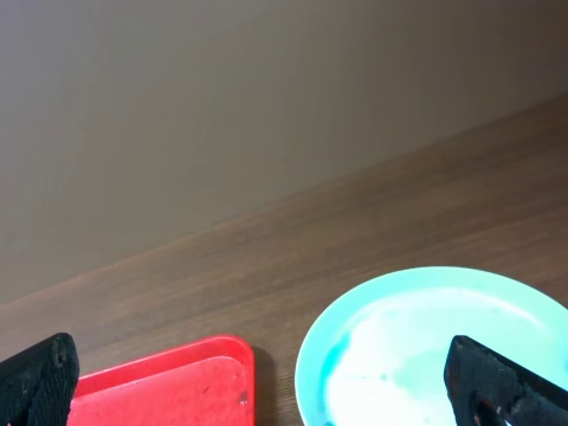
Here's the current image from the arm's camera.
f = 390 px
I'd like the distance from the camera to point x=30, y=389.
Somewhere near 7.3 cm.

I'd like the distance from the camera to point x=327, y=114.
Somewhere near 57.9 cm.

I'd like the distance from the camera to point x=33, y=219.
Somewhere near 59.9 cm.

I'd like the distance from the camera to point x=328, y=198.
Somewhere near 57.9 cm.

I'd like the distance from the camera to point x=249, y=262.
Somewhere near 50.1 cm.

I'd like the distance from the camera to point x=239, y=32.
Somewhere near 51.7 cm.

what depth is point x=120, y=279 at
The camera is 58.8 cm from point x=120, y=279.

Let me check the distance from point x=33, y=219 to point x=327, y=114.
Close to 49.8 cm.

